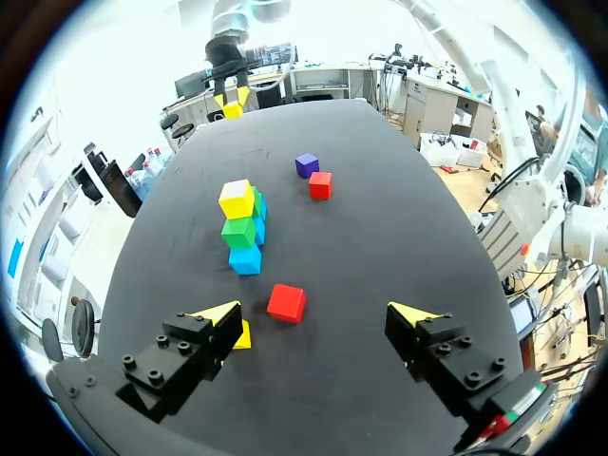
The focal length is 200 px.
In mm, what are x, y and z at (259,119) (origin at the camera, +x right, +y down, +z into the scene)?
(-180, -382, 581)

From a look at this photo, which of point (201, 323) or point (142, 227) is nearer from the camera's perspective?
point (201, 323)

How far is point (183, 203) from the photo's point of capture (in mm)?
344

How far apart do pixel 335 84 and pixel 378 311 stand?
297.0 centimetres

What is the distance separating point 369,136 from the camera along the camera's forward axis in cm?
43.9

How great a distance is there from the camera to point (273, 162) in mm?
393

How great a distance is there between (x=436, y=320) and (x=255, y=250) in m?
0.207

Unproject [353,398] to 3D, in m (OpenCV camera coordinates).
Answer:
(0.040, 0.162, 0.142)

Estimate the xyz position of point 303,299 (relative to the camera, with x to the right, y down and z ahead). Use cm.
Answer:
(-1.0, 7.0, 20.1)

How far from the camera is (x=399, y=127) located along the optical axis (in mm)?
2034

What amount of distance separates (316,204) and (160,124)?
299.5cm

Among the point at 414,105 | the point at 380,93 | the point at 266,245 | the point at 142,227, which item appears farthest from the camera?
the point at 380,93

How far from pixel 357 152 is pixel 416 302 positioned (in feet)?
1.045

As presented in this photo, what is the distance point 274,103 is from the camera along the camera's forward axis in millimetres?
2067

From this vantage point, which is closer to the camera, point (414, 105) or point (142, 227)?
point (142, 227)

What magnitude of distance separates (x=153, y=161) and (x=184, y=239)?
73.70 inches

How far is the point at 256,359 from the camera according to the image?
0.575 feet

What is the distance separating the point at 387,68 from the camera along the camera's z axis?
65.87 inches

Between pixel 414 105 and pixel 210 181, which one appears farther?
pixel 414 105

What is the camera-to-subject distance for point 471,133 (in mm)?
1547

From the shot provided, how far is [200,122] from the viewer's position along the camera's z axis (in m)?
2.465

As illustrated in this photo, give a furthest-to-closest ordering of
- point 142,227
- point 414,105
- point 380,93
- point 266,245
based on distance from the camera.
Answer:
1. point 380,93
2. point 414,105
3. point 142,227
4. point 266,245

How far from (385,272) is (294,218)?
14.8 cm
